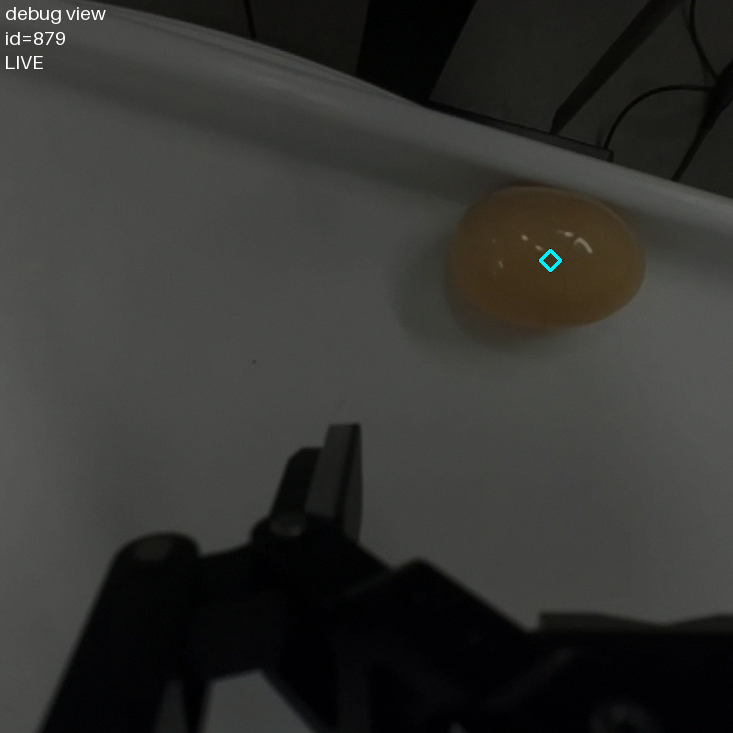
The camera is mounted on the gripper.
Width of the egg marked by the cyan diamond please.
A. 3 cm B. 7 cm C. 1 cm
B

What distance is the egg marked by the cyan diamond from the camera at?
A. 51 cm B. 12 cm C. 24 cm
C

